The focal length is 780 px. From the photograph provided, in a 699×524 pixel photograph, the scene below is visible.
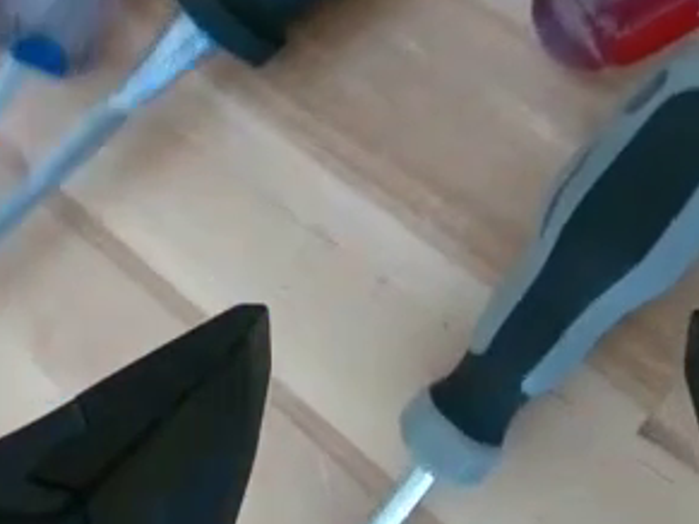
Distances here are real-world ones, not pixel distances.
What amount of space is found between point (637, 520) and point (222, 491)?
114 mm

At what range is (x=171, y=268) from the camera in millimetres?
204

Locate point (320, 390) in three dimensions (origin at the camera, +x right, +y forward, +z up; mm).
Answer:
(-6, 191, -31)

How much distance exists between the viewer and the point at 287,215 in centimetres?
19.1

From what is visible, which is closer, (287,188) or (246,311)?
(246,311)

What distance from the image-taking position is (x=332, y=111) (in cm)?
18.5

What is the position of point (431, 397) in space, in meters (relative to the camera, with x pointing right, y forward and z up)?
(0.018, 0.165, -0.028)

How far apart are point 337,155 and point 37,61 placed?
7.6 centimetres

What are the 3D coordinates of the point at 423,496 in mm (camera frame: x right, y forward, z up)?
(18, 184, -54)

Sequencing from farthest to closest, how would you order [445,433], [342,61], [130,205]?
[130,205]
[342,61]
[445,433]

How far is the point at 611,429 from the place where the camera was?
167 millimetres

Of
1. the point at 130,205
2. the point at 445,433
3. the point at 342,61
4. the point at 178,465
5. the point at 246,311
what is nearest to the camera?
the point at 178,465

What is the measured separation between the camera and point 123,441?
0.068m

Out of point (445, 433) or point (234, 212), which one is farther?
point (234, 212)

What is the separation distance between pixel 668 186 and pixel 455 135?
5.4 centimetres

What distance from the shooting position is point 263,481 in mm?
199

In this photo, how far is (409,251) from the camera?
0.592ft

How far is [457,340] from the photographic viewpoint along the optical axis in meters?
0.178

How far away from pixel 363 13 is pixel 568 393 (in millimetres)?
99

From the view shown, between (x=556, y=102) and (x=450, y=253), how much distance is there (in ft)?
0.136

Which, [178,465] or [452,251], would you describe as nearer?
[178,465]

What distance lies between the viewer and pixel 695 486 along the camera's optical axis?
0.162 m

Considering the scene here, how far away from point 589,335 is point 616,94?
0.053 m
